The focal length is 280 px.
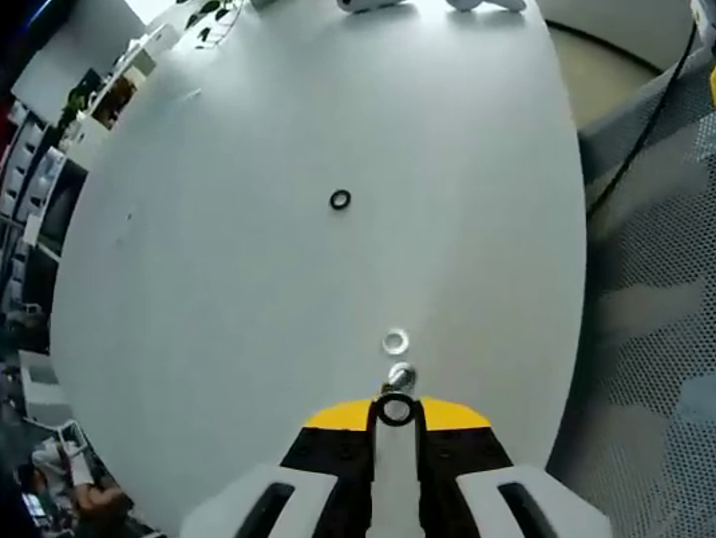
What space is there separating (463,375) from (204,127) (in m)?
0.45

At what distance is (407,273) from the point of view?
20.8 cm

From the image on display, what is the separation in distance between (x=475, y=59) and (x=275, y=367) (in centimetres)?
38.9

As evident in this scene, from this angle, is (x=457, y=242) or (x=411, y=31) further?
(x=411, y=31)

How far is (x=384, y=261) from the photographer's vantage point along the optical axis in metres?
0.21

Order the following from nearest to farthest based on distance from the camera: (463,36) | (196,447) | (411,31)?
(196,447) → (463,36) → (411,31)

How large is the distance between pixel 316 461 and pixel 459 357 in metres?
0.14

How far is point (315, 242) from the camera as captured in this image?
235mm

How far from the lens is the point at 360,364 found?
7.91 inches

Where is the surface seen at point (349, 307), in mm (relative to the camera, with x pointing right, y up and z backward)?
(-6, -29, -214)

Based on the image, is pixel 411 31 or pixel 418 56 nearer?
pixel 418 56

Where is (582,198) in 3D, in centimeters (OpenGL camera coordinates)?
(19.0, 6.3, -18.0)

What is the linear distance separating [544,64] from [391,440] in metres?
0.43

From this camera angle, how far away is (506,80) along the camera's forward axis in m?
0.23

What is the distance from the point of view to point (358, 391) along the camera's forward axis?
0.645 feet

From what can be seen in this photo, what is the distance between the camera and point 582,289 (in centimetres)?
16.6

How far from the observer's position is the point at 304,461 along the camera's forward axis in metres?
0.06
